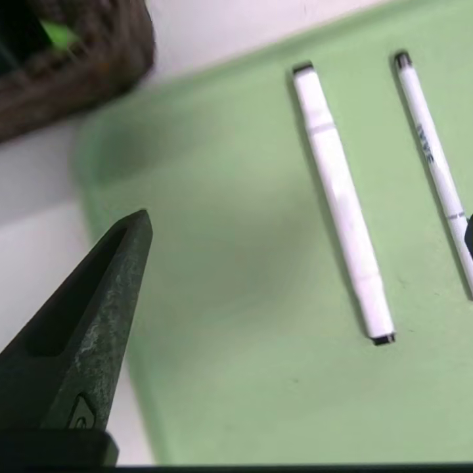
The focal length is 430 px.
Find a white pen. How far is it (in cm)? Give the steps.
Pixel: (331, 161)
Edges: (302, 64), (385, 343)
Apparent size = √((385 - 302)² + (343 - 64)²) = 291 px
True size ≈ 15.3 cm
Distance from the camera = focal length × true size / apparent size = 430 × 15.3 / 291 = 22.6 cm
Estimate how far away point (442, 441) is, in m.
0.224
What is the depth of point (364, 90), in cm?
22.9
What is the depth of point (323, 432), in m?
0.231
